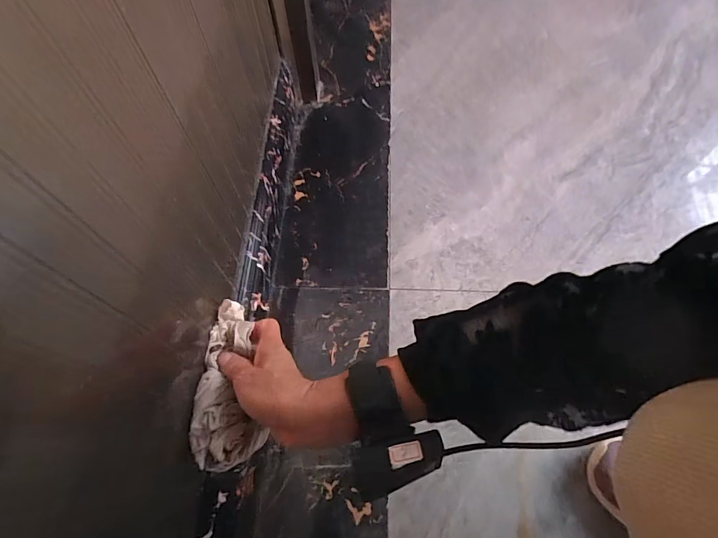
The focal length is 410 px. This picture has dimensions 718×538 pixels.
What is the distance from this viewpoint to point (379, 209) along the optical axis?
2.040ft

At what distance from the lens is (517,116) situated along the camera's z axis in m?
0.689

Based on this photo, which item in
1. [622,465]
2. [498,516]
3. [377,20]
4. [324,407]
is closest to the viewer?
[622,465]

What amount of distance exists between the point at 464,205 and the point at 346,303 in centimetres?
23.2

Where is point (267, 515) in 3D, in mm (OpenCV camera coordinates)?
(-100, 269, 451)

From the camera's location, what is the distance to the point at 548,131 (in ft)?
2.210

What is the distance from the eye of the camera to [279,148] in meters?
0.596

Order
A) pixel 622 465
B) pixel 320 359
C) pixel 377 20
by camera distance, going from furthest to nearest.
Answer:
pixel 377 20
pixel 320 359
pixel 622 465

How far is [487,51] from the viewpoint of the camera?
2.559 ft

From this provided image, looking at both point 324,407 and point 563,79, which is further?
point 563,79

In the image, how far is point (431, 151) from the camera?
66.5 cm

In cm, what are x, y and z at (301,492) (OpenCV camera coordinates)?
(-6.4, 24.8, 45.8)

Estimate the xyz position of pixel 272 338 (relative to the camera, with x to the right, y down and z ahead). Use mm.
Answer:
(-81, 65, 384)

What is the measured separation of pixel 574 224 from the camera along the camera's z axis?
1.985ft

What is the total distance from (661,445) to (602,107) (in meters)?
0.673

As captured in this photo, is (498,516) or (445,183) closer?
(498,516)

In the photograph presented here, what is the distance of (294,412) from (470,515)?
0.256m

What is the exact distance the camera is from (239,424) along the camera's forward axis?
35.2cm

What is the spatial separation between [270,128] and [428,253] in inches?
11.04

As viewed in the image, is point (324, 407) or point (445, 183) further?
point (445, 183)

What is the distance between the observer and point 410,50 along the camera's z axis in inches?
30.44

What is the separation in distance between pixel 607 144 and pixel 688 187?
131 millimetres

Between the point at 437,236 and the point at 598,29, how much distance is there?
0.568 m
